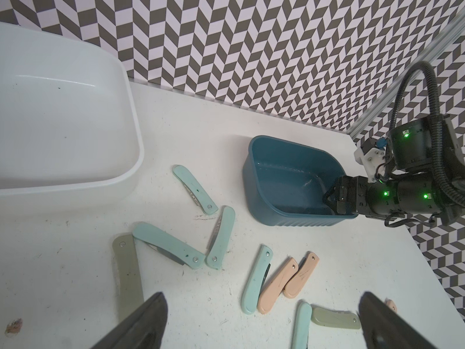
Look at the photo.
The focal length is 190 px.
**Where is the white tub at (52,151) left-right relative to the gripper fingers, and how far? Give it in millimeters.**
left 267 mm

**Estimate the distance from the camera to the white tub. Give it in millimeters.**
257 mm

